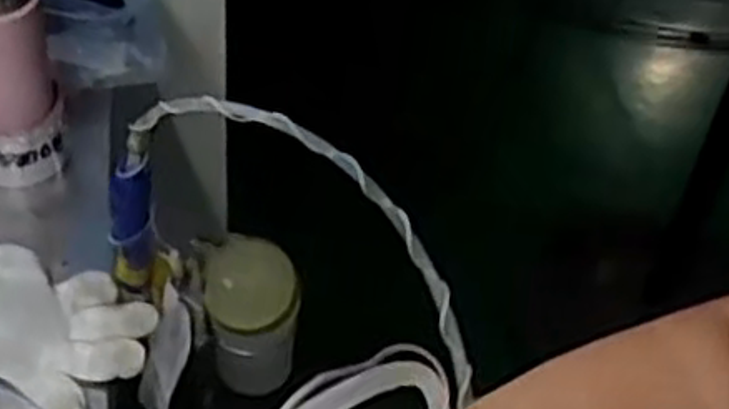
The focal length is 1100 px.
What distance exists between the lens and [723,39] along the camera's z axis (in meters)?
1.351

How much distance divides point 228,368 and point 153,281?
132 millimetres

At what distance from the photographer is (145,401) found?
84.5 cm

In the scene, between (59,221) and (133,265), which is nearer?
(133,265)

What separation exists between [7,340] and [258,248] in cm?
22.0

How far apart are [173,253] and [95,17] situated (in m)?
0.201

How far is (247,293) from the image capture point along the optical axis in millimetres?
826

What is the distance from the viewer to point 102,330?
75.4 cm

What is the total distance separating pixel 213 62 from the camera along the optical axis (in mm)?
1092

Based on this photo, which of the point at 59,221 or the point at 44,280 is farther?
the point at 59,221

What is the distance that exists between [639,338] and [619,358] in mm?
15

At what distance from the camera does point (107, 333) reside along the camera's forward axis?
0.752 meters

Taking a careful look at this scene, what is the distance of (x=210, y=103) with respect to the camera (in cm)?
60.4

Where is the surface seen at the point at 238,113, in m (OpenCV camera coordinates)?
(-0.069, -0.050, 0.594)

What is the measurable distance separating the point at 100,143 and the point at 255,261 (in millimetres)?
190

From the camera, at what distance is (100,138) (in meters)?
0.934

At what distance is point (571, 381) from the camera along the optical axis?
34.9 centimetres

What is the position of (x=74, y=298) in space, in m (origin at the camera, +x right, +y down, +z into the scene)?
(-0.208, 0.067, 0.767)

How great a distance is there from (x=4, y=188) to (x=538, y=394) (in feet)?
2.038

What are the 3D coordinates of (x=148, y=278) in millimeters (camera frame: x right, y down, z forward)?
(-155, 53, 778)
